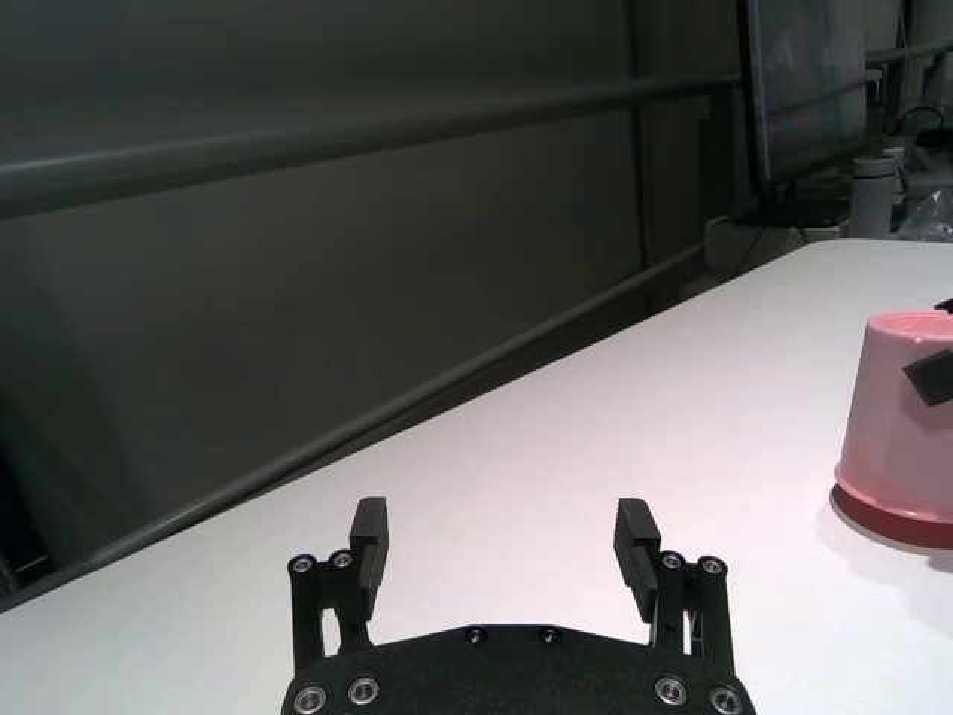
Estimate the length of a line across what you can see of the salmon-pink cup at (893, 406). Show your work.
Actual span ≈ 10.5 cm
Endpoints: (893, 313), (893, 538)
Span in the image = 538 − 313 = 225 px
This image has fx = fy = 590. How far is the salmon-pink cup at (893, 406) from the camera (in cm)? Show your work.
Distance = focal length × actual span / span in the image = 590 × 10.5 / 225 = 27.5 cm
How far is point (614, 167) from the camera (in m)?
1.35
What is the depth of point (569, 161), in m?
1.25
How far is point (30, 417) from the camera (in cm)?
66.2
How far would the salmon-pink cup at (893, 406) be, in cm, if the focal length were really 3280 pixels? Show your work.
Distance = focal length × actual span / span in the image = 3280 × 10.5 / 225 = 153.1 cm
